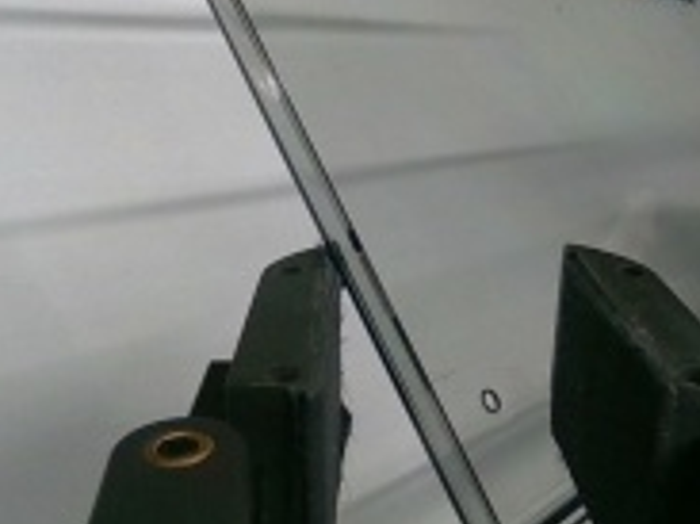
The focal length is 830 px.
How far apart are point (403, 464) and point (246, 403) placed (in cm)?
8.6

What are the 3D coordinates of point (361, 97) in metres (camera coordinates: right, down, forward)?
(0.002, -0.027, 0.135)

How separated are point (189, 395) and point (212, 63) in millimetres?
106

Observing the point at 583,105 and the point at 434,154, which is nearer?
the point at 434,154

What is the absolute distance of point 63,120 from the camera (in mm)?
177

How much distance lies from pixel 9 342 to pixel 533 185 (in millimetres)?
100

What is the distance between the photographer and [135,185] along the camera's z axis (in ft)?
0.57

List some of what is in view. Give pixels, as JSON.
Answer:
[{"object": "clear plastic lid", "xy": [525, 131]}]

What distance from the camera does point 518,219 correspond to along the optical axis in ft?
0.52

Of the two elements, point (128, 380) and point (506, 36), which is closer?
point (128, 380)

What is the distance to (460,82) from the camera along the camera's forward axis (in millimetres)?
165

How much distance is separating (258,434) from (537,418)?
0.06m

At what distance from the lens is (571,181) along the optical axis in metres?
0.17

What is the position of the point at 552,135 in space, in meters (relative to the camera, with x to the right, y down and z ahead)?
(0.043, -0.027, 0.176)

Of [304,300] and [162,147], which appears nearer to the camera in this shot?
[304,300]

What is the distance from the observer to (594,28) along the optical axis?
0.669ft

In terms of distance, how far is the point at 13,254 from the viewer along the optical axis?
0.15m

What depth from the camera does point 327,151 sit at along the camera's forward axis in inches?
4.77
